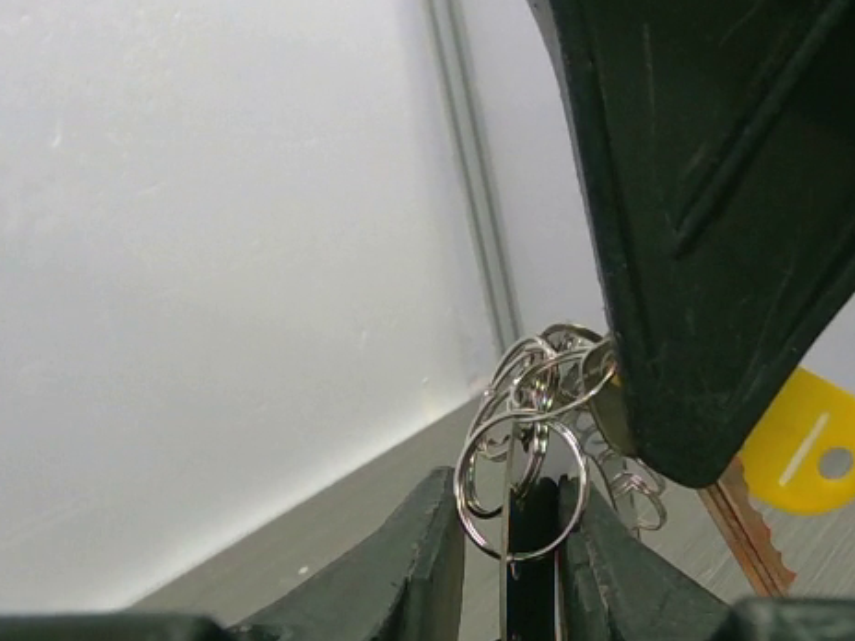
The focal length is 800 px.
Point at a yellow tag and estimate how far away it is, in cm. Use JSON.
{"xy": [811, 446], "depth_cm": 12.4}
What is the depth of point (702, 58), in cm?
10.2
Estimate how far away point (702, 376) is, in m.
0.115
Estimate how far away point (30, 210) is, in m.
0.621
